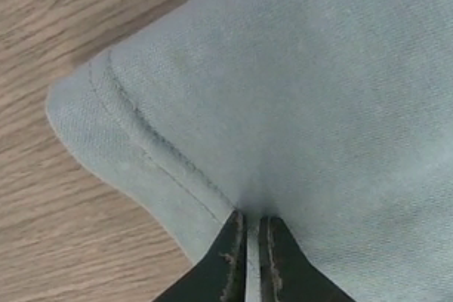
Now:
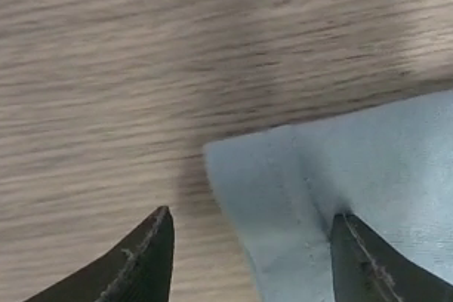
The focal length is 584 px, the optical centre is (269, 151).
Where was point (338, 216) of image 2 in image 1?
on the gripper
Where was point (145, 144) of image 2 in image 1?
[41, 42]
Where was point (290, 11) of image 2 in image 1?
out of view
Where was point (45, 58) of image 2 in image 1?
out of view
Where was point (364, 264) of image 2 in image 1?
on the gripper
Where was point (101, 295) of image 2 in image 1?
on the gripper
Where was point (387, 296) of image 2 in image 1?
on the gripper
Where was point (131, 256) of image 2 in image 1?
on the gripper
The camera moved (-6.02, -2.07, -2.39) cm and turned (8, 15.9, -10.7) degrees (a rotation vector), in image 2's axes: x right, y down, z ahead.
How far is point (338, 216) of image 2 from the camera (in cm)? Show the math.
Same point in image 1: it moves with the camera, so can't triangulate
Depth: about 14.5 cm
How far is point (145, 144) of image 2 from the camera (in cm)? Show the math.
Same point in image 1: (41, 42)
Lens distortion: small
With the camera's turn undone = (41, 42) rotated by (-8, -15.9, 10.7) degrees = (-143, 52)
Parallax in x = -143 - 145 = -288 px
Pixels from centre = -143 - 269 = -412 px
Depth = (focal length * move right - pixels from centre * move ahead) / parallax = (584 * (-6.02) - (-412) * (-2.39)) / (-288) = (-3515.68 - 984.68) / (-288) = -4500.36 / (-288) = 15.6 cm
